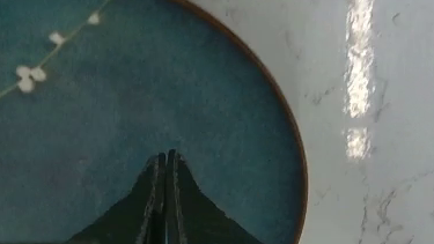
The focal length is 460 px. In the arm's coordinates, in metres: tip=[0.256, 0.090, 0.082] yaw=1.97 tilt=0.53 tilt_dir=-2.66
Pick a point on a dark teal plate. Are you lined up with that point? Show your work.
Dark teal plate: at (62, 117)
Where the gripper would land: (173, 103)
Offset right in the picture: about -0.054 m
Offset up in the picture: about -0.010 m
Picture right, in the arm's axes = (cos(yaw), sin(yaw)) = (cos(1.97), sin(1.97)) = (-0.389, 0.921)
Picture up, in the arm's axes = (-sin(yaw), cos(yaw)) = (-0.921, -0.389)
Move = offset right * picture right + offset up * picture up = -0.054 * (-0.389, 0.921) + (-0.010) * (-0.921, -0.389) = (0.030, -0.046) m
New position = tip + move = (0.256, 0.090) + (0.030, -0.046) = (0.286, 0.044) m
Distance to move = sqrt(0.030^2 + (-0.046)^2) = 0.055 m
Lined up (within 0.02 m)? 0.055 >= 0.02, so no
